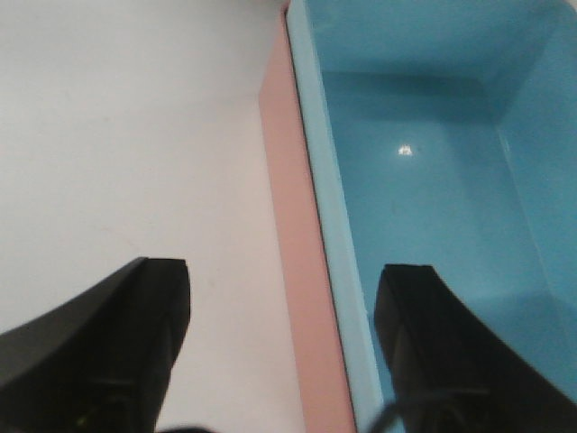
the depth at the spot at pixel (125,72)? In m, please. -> 0.353 meters
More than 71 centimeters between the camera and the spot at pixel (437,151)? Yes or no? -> no
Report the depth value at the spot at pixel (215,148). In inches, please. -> 13.8 inches
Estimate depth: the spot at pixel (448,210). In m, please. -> 0.365 meters
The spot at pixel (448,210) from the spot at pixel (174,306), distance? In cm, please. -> 31.0 centimeters
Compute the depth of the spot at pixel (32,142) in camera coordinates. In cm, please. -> 31.2 centimeters
